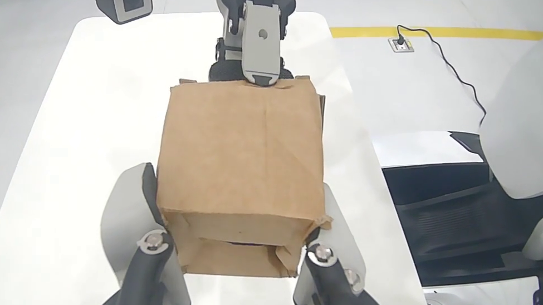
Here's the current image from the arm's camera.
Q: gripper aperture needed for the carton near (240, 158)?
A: About 6.7 cm
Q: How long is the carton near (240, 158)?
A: About 9.9 cm
